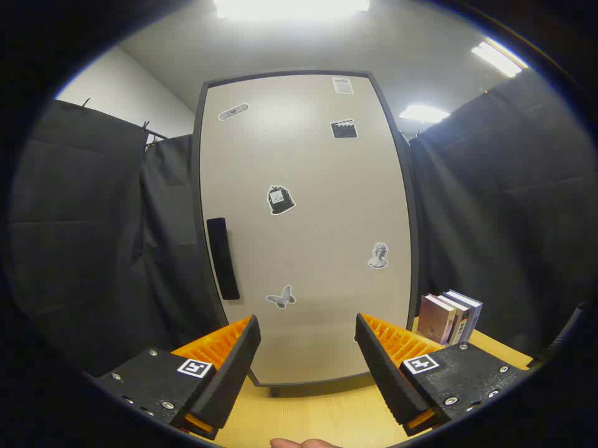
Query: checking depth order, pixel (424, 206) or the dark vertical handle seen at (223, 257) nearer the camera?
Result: the dark vertical handle seen at (223, 257)
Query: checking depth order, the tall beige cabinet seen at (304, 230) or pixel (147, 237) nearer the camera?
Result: the tall beige cabinet seen at (304, 230)
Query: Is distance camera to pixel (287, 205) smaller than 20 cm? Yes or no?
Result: no
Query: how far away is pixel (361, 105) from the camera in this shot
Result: 30.5 cm
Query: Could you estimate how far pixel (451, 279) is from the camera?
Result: 78.1 cm
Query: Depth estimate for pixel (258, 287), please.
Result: 30.1 cm
